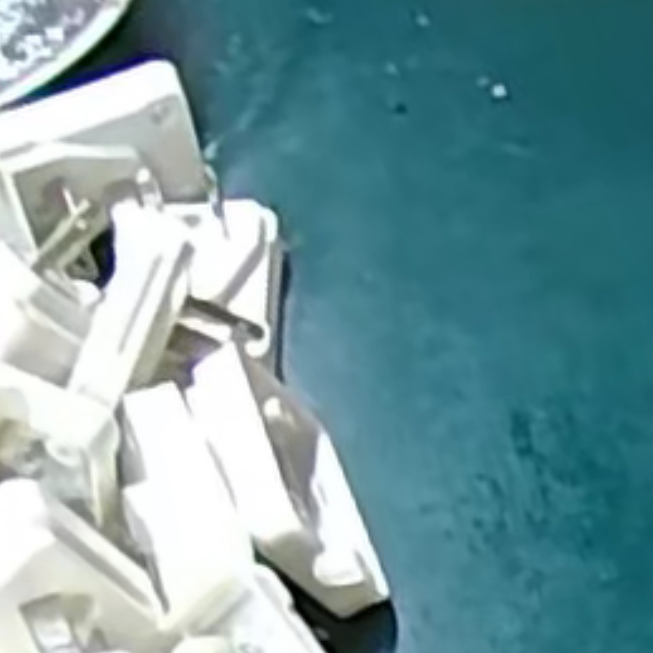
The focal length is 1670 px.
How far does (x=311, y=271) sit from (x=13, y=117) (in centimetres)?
7.4

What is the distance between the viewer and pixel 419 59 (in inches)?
16.83

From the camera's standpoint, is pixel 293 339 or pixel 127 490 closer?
pixel 127 490

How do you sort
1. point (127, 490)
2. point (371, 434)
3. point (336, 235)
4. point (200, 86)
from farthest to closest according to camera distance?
point (200, 86) → point (336, 235) → point (371, 434) → point (127, 490)

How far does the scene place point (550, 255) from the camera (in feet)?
1.234

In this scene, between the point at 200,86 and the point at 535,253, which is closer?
the point at 535,253

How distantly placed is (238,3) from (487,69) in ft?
0.248

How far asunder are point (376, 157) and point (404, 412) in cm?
8.1

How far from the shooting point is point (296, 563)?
29.4 centimetres

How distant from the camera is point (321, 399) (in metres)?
0.353

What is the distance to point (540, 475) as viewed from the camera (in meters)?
0.333

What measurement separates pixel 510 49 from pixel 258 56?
0.065 metres

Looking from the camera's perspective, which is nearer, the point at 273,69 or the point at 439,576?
the point at 439,576

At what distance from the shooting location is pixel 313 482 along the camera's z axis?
33.3 centimetres

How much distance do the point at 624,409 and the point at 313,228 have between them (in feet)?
0.288

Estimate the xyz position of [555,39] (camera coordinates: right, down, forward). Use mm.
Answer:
(58, -73, 429)

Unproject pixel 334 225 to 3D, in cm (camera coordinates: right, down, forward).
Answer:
(0.2, -2.3, 38.8)

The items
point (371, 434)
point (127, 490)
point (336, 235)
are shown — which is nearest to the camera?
point (127, 490)

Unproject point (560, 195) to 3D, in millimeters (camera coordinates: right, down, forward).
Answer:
(54, -30, 387)

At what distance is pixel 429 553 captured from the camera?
0.324 metres

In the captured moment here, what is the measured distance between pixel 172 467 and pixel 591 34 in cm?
18.7

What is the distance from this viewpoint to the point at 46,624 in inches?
10.53

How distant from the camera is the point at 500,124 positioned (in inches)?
16.01
